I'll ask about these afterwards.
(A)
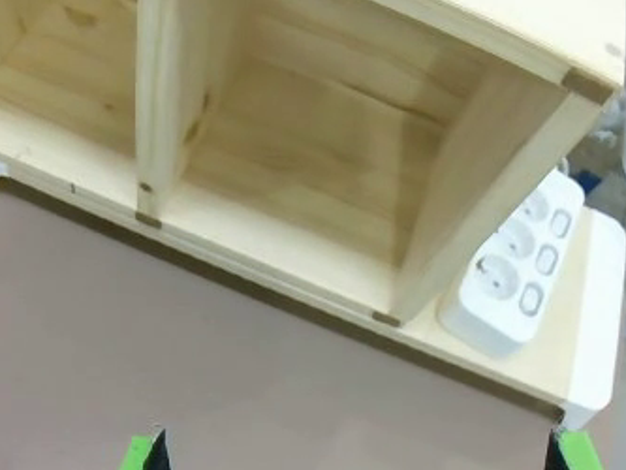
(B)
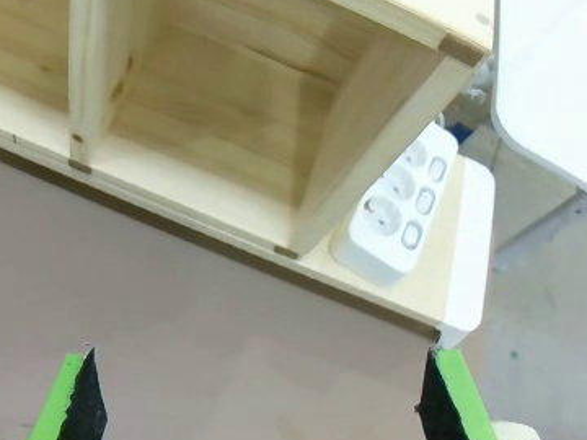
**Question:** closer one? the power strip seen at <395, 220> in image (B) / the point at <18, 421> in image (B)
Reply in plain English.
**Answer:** Comparing the power strip seen at <395, 220> in image (B) and the point at <18, 421> in image (B), the smaller distance from the camera belongs to the point at <18, 421> in image (B).

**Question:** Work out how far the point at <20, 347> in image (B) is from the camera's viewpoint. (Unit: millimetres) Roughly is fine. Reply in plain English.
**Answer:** The point at <20, 347> in image (B) sits 451 mm from the camera.

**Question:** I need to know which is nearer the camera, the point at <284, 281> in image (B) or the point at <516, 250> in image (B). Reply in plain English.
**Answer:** For the point at <284, 281> in image (B) versus the point at <516, 250> in image (B), closer to the camera is the point at <284, 281> in image (B).

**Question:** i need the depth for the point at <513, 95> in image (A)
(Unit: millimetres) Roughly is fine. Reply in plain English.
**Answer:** The point at <513, 95> in image (A) sits 368 mm from the camera.

